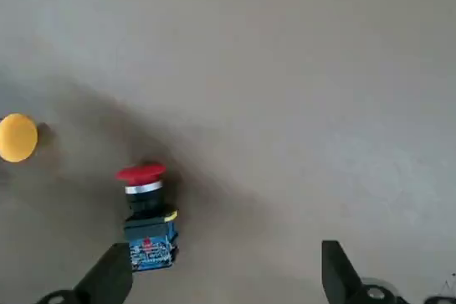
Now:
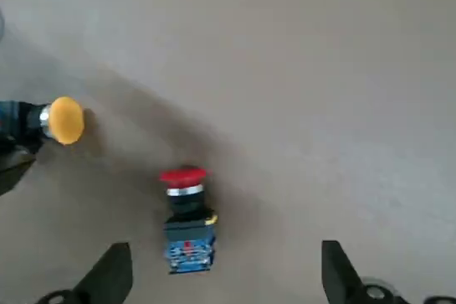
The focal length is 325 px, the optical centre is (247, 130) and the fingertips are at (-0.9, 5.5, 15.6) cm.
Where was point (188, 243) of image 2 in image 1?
[147, 240]
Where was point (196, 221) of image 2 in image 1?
[155, 218]
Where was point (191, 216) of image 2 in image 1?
[150, 213]
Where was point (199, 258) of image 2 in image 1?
[159, 255]
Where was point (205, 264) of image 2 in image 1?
[166, 260]
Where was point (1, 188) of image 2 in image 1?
out of view
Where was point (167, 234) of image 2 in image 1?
[126, 233]
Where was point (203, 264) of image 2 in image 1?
[164, 260]
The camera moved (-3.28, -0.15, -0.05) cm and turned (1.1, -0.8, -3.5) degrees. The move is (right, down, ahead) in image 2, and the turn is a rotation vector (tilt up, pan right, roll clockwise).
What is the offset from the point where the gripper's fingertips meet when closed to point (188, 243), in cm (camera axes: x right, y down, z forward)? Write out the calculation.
In image 1: (147, 240)
Lens distortion: small
Corrected for the turn = (147, 240) rotated by (-1.1, 0.8, 3.5) degrees = (145, 240)
Parallax in x = 145 - 188 = -43 px
Pixels from centre = 145 - 247 = -102 px
Depth = (focal length × move right - pixels from centre × move ahead) / parallax = (325 × (-3.28) - (-102) × (-0.05)) / (-43) = (-1066 - 5.1) / (-43) = -1071.1 / (-43) = 24.9 cm
Right of the camera = (x - centre x) × depth / focal length = (188 - 247) × 24.9 / 325 = -4.5 cm
Down from the camera = (y - centre y) × depth / focal length = (243 - 130) × 24.9 / 325 = 8.7 cm
Offset = (right, down, depth) - fingertips = (-4.5, 8.7, 24.9) - (-0.9, 5.5, 15.6) = (-3.6, 3.2, 9.3) cm
Between the fingers? no
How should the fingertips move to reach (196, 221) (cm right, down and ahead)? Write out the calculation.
In image 1: (155, 218)
Lens distortion: small
Corrected for the turn = (155, 218) rotated by (-1.1, 0.8, 3.5) degrees = (154, 219)
Parallax in x = 154 - 196 = -42 px
Pixels from centre = 154 - 247 = -93 px
Depth = (focal length × move right - pixels from centre × move ahead) / parallax = (325 × (-3.28) - (-93) × (-0.05)) / (-42) = (-1066 - 4.65) / (-42) = -1070.65 / (-42) = 25.5 cm
Right of the camera = (x - centre x) × depth / focal length = (196 - 247) × 25.5 / 325 = -4.0 cm
Down from the camera = (y - centre y) × depth / focal length = (221 - 130) × 25.5 / 325 = 7.1 cm
Offset = (right, down, depth) - fingertips = (-4.0, 7.1, 25.5) - (-0.9, 5.5, 15.6) = (-3.1, 1.6, 9.9) cm
Between the fingers? no
